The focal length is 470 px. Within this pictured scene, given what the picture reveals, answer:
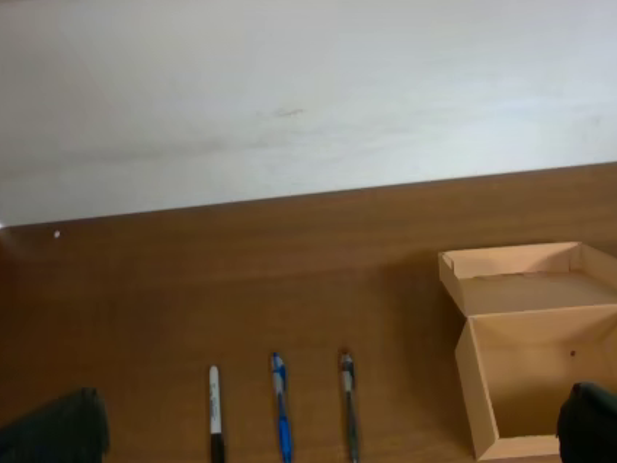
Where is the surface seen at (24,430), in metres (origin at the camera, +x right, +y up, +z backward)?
(-0.044, -0.031, -0.075)

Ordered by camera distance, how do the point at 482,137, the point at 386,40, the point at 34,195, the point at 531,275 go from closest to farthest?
the point at 386,40 → the point at 531,275 → the point at 482,137 → the point at 34,195

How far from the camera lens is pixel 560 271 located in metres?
0.644

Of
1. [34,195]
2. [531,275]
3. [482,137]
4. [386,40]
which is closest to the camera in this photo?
[386,40]

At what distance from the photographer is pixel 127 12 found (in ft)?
1.740

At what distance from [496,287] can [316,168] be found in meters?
0.321

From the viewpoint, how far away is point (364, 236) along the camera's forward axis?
2.376 ft

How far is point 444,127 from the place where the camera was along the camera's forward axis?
2.226 ft

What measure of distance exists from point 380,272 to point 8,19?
0.538 meters

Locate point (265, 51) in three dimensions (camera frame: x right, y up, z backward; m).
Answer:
(-0.050, 0.215, -0.573)

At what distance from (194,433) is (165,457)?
0.042 m

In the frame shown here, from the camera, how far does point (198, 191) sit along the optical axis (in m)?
0.771

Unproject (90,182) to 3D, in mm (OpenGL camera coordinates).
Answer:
(-331, 74, -746)

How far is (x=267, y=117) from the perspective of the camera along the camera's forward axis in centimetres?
65.3

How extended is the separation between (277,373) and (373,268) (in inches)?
7.98

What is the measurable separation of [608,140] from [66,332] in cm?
86.5

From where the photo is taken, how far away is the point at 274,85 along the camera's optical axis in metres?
0.612

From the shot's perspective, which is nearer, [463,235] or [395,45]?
[395,45]

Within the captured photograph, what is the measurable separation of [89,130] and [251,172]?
0.228 metres

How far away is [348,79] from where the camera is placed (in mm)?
609

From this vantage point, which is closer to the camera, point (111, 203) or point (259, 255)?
point (259, 255)

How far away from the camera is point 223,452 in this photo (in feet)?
1.851
